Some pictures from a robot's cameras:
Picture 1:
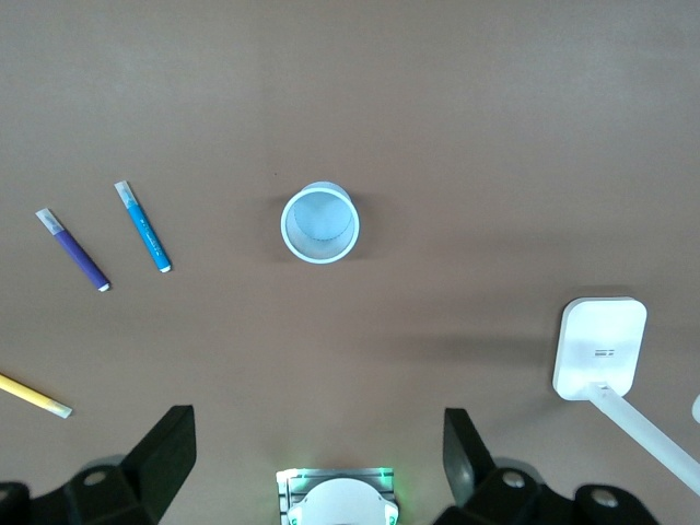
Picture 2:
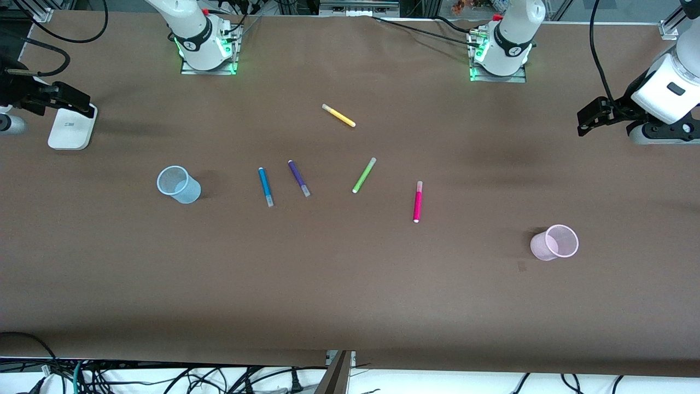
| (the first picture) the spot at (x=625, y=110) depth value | 551 mm |
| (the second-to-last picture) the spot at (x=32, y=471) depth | 698 mm |
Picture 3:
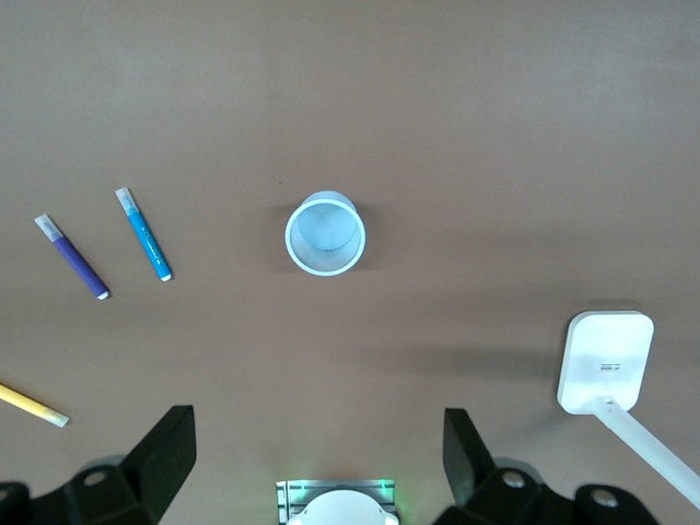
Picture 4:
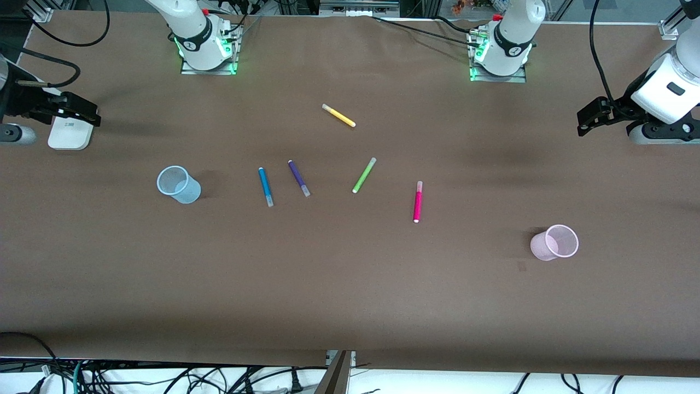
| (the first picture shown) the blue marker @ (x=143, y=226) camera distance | 574 mm |
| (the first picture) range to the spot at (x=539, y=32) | 521 mm |
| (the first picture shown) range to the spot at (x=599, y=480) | 729 mm |
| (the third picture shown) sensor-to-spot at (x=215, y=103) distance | 524 mm |
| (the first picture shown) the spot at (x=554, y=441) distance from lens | 703 mm |
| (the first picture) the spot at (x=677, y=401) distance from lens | 685 mm |
